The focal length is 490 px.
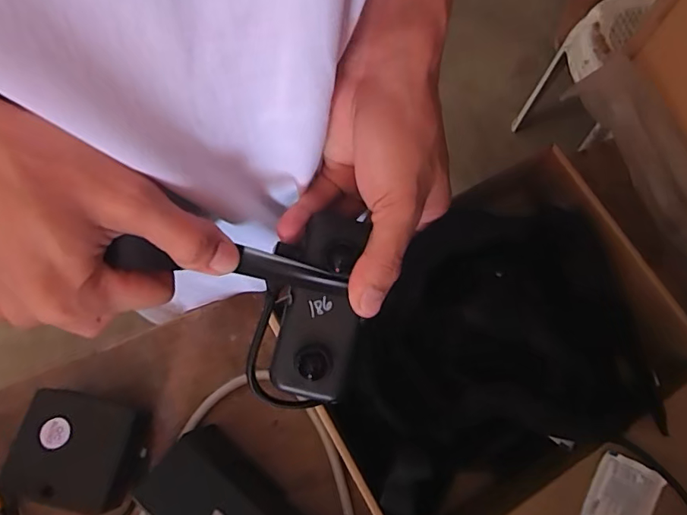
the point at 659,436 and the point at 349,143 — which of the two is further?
the point at 659,436

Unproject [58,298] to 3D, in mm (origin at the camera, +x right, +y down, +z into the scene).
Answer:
(-121, 17, 222)

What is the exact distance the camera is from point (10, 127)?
0.21 m

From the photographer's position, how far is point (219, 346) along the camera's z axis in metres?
0.43

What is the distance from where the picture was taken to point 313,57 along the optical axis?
0.21 meters

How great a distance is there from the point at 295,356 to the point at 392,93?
0.487 feet

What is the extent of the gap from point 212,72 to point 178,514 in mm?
290

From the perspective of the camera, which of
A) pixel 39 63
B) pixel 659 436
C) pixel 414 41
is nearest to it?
pixel 39 63

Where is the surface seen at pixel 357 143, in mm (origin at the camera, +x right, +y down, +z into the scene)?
(8, -60, 255)

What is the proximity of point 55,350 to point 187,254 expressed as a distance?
1255 mm

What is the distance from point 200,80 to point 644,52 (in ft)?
1.45

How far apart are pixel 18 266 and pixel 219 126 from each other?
10.4 cm

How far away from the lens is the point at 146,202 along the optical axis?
22.1cm

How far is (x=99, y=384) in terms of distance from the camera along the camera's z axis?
427 mm

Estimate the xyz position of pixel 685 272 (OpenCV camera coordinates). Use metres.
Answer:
(0.298, 0.013, 0.401)

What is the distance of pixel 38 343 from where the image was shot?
4.369ft

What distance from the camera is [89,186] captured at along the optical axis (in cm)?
21.2

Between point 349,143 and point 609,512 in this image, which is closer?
point 349,143

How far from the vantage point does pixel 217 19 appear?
0.642 ft

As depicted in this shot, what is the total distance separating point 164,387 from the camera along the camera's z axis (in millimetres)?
423

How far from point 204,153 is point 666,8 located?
43.7 cm

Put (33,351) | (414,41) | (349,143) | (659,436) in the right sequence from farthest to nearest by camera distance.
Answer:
1. (33,351)
2. (659,436)
3. (349,143)
4. (414,41)

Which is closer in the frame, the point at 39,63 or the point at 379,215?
the point at 39,63
